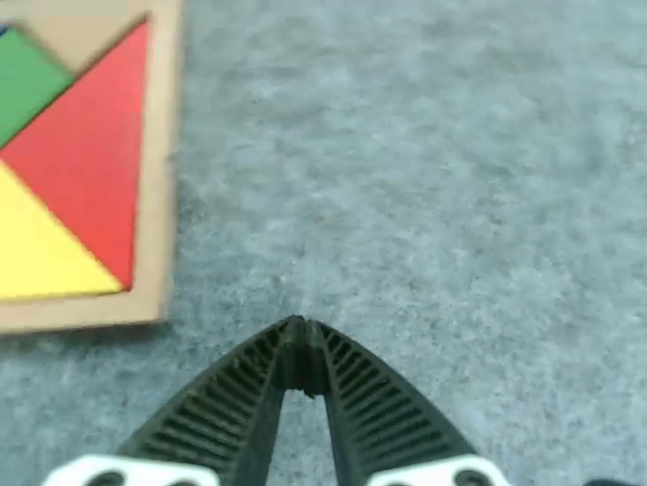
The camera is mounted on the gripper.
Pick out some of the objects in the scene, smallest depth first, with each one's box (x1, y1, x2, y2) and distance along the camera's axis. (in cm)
1. yellow triangle tangram piece: [0, 160, 121, 300]; 14.2 cm
2. red triangle tangram piece: [0, 23, 149, 290]; 15.1 cm
3. wooden tangram tray: [0, 0, 181, 333]; 15.7 cm
4. green tangram piece: [0, 28, 73, 148]; 15.8 cm

